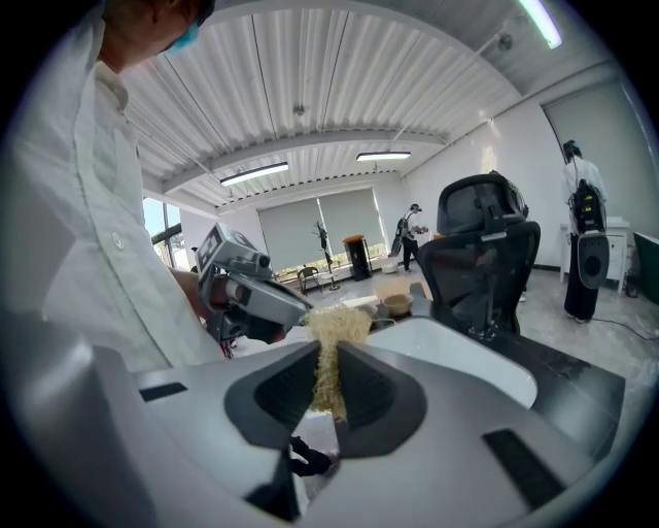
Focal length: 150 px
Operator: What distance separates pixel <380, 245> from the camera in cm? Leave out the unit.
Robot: 415
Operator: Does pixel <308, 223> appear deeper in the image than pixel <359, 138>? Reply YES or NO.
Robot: YES
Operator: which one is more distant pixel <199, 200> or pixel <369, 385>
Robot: pixel <199, 200>
